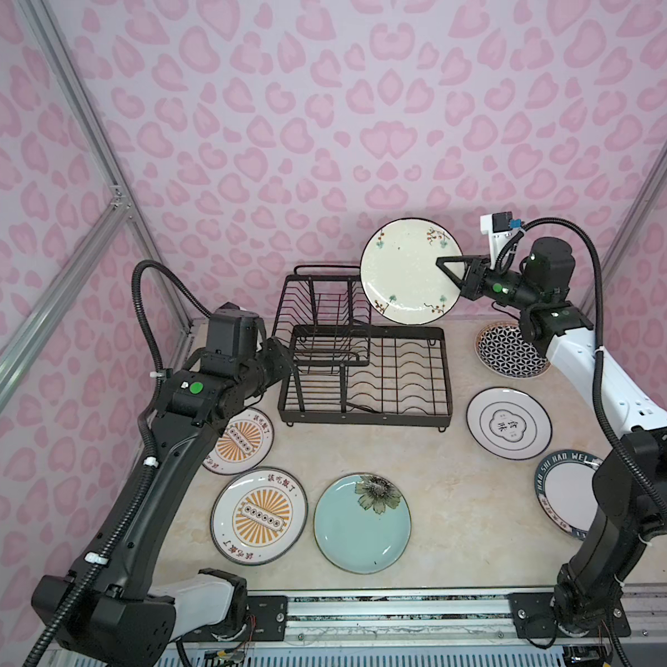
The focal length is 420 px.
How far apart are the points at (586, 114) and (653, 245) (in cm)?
34.9
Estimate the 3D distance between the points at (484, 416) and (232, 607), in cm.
66.8
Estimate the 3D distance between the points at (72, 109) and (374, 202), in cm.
62.4
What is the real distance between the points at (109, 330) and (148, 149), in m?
0.403
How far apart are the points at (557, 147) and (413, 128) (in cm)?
31.3
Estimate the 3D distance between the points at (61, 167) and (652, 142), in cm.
118.5
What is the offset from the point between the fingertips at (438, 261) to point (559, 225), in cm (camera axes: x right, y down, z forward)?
18.6, -4.1, -8.2
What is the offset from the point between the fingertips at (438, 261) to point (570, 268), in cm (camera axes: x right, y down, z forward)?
16.4, 4.6, -16.2
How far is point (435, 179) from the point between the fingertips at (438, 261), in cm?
29.0
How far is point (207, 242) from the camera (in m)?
1.065
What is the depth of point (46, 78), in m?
0.738
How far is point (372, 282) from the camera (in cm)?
80.8
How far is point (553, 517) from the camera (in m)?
0.850
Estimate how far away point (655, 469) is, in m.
0.476
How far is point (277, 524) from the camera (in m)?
0.856
